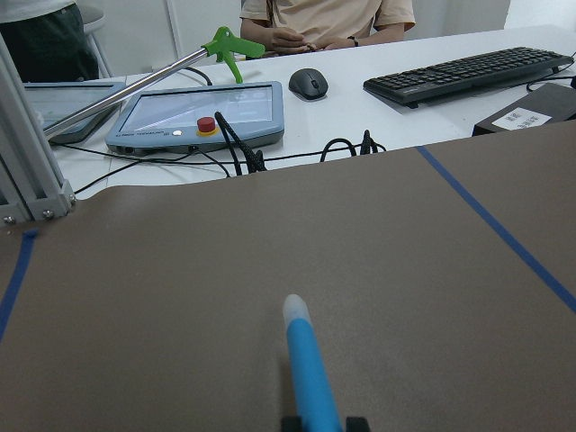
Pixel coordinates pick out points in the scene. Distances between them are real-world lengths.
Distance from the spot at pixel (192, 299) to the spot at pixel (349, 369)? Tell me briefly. Roughly 12.6 cm.
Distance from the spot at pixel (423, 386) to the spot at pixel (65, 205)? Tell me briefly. Roughly 34.0 cm.
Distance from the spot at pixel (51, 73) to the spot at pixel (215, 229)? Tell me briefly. Roughly 108.8 cm.
